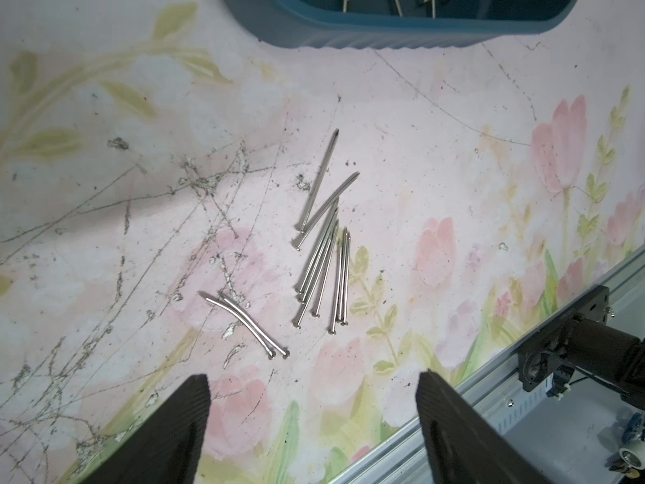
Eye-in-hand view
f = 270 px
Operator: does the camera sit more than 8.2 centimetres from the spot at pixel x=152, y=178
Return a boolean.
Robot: True
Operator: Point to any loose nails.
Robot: x=320, y=259
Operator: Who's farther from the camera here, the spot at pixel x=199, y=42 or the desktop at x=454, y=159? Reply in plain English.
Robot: The desktop at x=454, y=159, I'd say.
